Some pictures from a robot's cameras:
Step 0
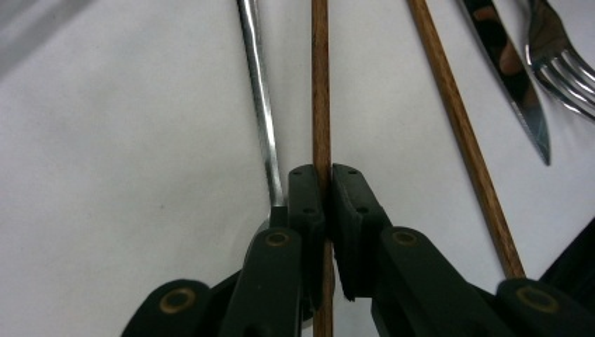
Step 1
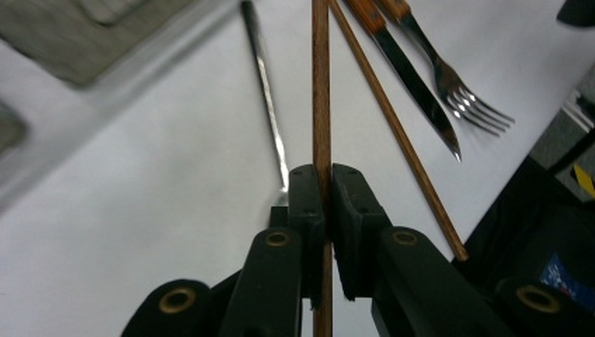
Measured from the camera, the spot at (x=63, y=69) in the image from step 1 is 6.2 in away.
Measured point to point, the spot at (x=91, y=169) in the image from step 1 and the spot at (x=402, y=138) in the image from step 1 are 7.7 in apart.
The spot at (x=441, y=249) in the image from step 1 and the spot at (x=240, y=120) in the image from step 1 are 6.2 in apart.
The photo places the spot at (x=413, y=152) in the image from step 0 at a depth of 5.3 in.
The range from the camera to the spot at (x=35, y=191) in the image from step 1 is 6.6 in.
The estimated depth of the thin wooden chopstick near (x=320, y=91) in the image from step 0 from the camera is 4.9 in.
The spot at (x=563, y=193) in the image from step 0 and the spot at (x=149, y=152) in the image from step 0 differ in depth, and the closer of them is the spot at (x=149, y=152) in the image from step 0.
